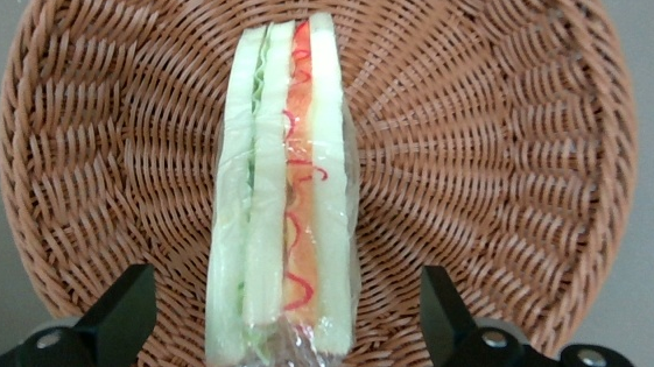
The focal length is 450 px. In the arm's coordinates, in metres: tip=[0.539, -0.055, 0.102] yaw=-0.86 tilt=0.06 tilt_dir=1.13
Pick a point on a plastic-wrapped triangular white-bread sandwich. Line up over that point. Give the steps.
Plastic-wrapped triangular white-bread sandwich: at (285, 204)
Where the gripper would land: (291, 271)
Gap right in the picture ≈ -0.001 m
Gap up in the picture ≈ 0.028 m
Picture right, in the arm's axes = (cos(yaw), sin(yaw)) = (cos(-0.86), sin(-0.86)) = (0.652, -0.758)
Picture up, in the arm's axes = (-sin(yaw), cos(yaw)) = (0.758, 0.652)
Move = gap right * picture right + gap up * picture up = -0.001 * (0.652, -0.758) + 0.028 * (0.758, 0.652) = (0.021, 0.019) m
Goal = tip + move = (0.539, -0.055) + (0.021, 0.019) = (0.560, -0.036) m
Length of the move = sqrt(0.021^2 + 0.019^2) = 0.028 m
Lined up before moving (within 0.02 m)? 0.028 >= 0.02, so no
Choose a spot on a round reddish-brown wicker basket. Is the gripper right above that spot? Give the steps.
Round reddish-brown wicker basket: at (508, 145)
Where the gripper would land: (291, 271)
Gap right in the picture ≈ 0.111 m
Gap up in the picture ≈ 0.032 m
Picture right, in the arm's axes = (cos(yaw), sin(yaw)) = (cos(-0.86), sin(-0.86)) = (0.652, -0.758)
Picture up, in the arm's axes = (-sin(yaw), cos(yaw)) = (0.758, 0.652)
Move = gap right * picture right + gap up * picture up = 0.111 * (0.652, -0.758) + 0.032 * (0.758, 0.652) = (0.097, -0.063) m
Goal = tip + move = (0.539, -0.055) + (0.097, -0.063) = (0.636, -0.118) m
Length of the move = sqrt(0.097^2 + (-0.063)^2) = 0.116 m
Lined up (within 0.02 m)? 0.116 >= 0.02, so no
